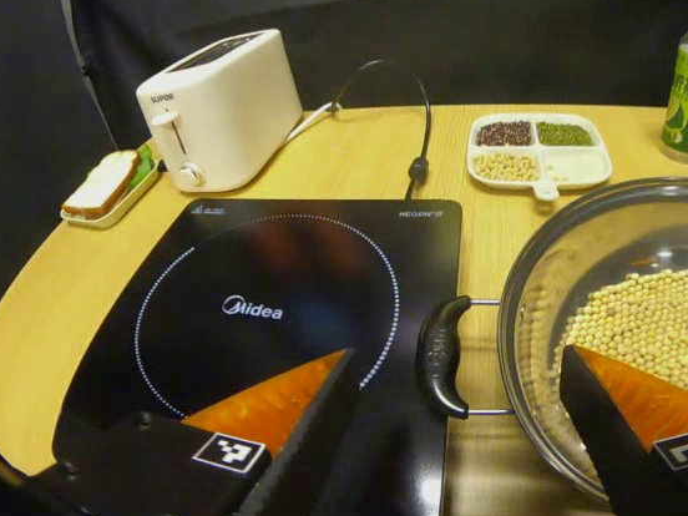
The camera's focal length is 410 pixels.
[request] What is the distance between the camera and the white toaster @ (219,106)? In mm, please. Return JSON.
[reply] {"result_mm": 398}
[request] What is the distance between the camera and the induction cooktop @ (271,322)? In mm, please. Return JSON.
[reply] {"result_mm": 260}
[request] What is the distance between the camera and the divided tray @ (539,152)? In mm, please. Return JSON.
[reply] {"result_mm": 379}
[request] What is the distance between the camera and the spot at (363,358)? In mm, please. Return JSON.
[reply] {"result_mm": 227}
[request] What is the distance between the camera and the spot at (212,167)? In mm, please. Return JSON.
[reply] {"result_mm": 447}
